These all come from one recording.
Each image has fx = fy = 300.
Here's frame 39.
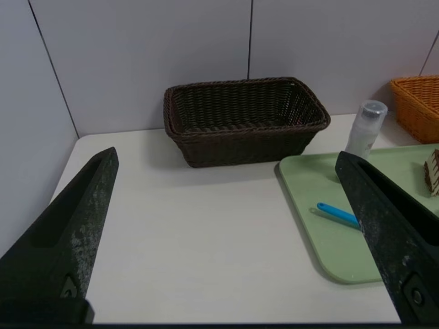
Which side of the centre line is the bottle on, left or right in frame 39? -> right
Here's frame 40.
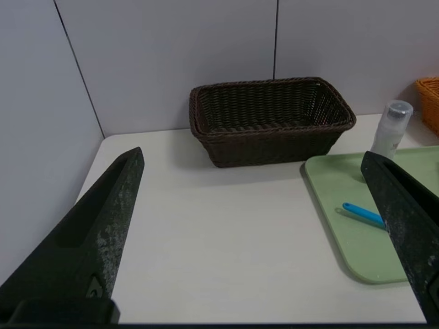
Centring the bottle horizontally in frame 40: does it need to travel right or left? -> left
